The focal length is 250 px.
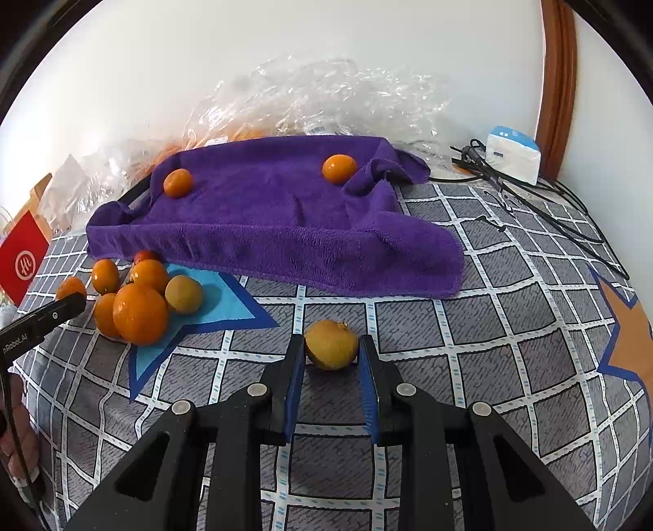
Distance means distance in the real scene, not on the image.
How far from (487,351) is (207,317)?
171 millimetres

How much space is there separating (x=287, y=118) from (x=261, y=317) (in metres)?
0.341

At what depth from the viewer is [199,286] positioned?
0.492 feet

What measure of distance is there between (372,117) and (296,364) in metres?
0.365

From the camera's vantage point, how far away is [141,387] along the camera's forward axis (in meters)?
0.112

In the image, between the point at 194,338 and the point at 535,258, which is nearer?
the point at 194,338

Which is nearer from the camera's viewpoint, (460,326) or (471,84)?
(460,326)

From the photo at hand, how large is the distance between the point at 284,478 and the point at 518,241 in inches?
9.47

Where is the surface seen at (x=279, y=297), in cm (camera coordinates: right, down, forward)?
(-3.3, 1.2, 15.7)

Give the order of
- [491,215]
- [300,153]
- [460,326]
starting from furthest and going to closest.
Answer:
1. [300,153]
2. [491,215]
3. [460,326]

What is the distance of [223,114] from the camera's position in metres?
0.339

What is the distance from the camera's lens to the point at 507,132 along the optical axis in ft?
0.886

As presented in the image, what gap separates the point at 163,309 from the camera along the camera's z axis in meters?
0.132

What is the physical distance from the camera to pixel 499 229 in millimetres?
178

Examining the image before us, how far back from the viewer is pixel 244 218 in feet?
0.696

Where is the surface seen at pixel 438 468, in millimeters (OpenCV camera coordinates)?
(26, 46, 44)

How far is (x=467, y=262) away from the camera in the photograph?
16.5 centimetres

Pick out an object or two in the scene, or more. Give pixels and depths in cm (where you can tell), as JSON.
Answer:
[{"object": "small yellowish fruit", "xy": [331, 345], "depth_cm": 10.7}, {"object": "red box", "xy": [22, 257]}, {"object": "purple towel", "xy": [265, 216], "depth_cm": 21.0}]
